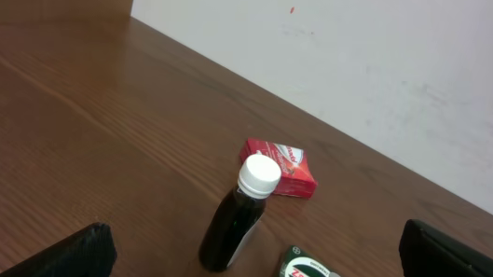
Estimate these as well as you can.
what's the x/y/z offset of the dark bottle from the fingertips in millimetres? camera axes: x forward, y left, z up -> (133, 6, -27)
